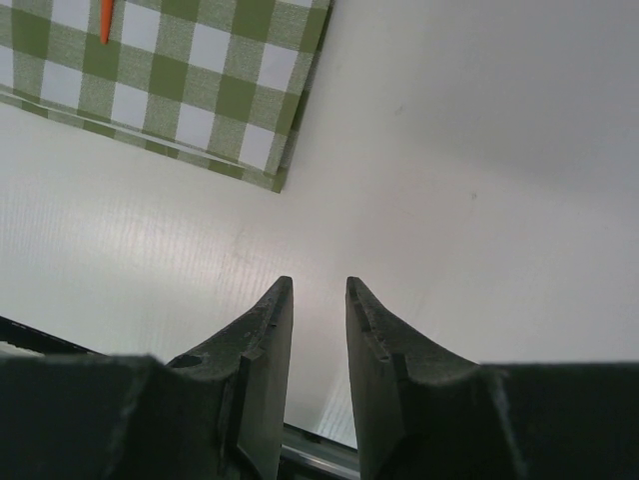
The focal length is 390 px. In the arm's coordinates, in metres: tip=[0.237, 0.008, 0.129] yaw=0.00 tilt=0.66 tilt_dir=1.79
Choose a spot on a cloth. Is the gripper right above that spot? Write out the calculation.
Cloth: at (196, 82)
Going straight down, the gripper lands at: (347, 220)
Error right in the image ≈ -0.102 m
Error up in the image ≈ 0.090 m
Image right, in the arm's axes = (cos(yaw), sin(yaw)) = (cos(0.00), sin(0.00)) = (1.000, 0.000)
Image up, in the arm's axes = (-sin(yaw), cos(yaw)) = (0.000, 1.000)
Move = error right × image right + error up × image up = -0.102 × (1.000, 0.000) + 0.090 × (0.000, 1.000) = (-0.102, 0.090) m
Target = tip + move = (0.237, 0.008) + (-0.102, 0.090) = (0.135, 0.098) m
Distance to move = √((-0.102)² + 0.090²) = 0.136 m
Lined up (within 0.02 m)? 0.136 ≥ 0.02, so no
